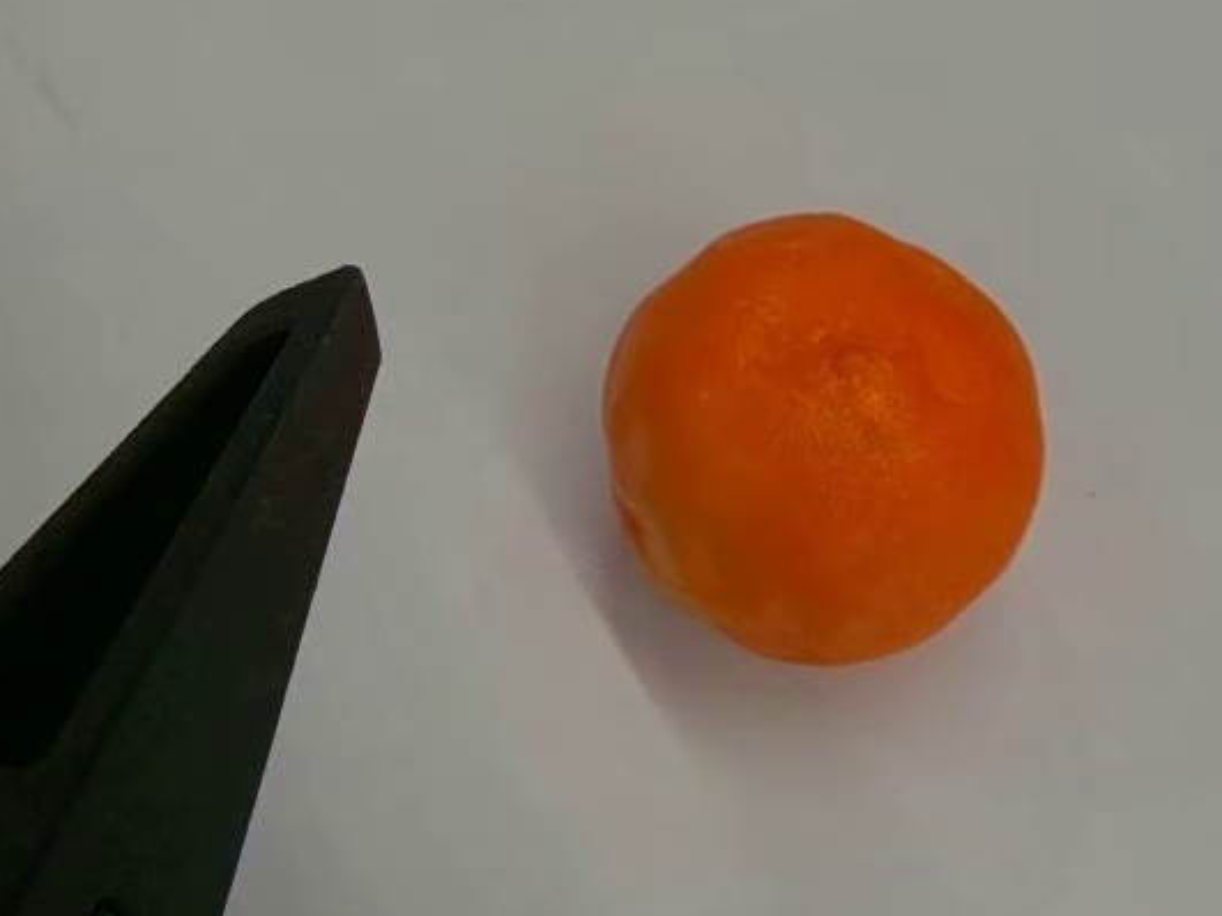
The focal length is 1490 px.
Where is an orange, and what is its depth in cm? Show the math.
Location: (822, 436)
Edges: (679, 267), (965, 610)
Apparent span = √((965 - 679)² + (610 - 267)²) = 447 px
Actual span ≈ 7.6 cm
Distance from the camera = focal length × actual span / apparent span = 1490 × 7.6 / 447 = 25.3 cm
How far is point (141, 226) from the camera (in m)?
0.310
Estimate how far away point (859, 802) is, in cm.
27.6
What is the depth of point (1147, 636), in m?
0.302
